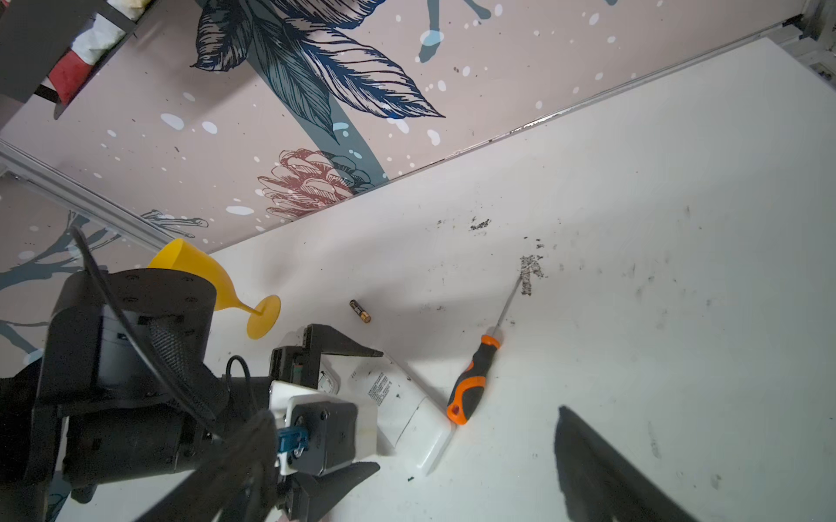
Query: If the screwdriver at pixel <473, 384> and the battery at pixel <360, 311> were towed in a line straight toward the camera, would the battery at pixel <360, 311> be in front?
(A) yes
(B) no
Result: B
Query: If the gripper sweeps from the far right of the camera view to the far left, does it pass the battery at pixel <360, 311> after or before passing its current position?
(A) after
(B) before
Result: A
